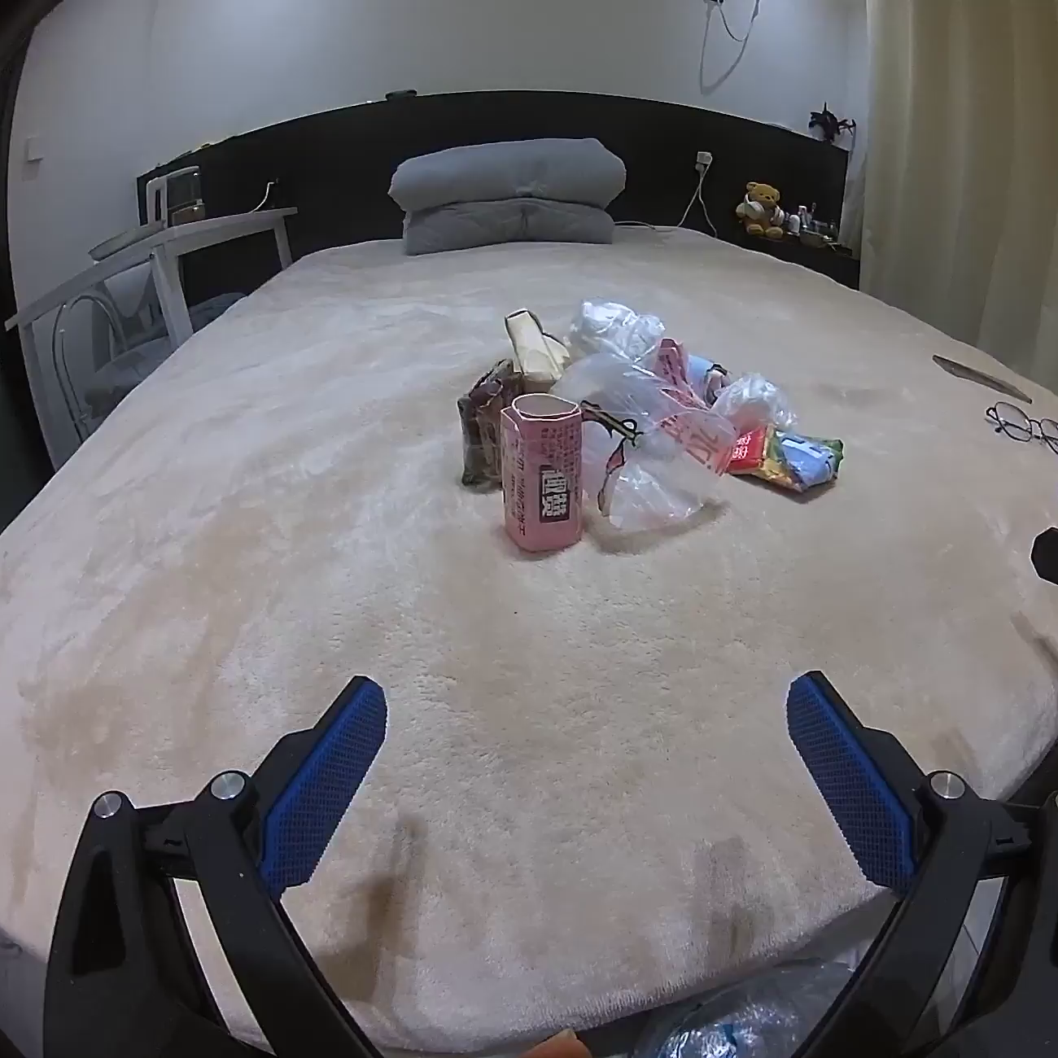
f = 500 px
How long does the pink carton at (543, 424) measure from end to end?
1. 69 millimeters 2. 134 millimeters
1
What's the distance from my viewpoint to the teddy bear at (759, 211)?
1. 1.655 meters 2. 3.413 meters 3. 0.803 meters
1
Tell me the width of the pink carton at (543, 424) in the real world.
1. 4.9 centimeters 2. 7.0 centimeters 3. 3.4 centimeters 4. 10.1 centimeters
3
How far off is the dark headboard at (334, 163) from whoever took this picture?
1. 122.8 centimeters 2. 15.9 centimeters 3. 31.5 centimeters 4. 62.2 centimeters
1
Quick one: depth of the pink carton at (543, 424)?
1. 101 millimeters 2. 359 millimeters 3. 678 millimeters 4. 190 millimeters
4
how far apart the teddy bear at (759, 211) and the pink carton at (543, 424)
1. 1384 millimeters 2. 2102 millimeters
2
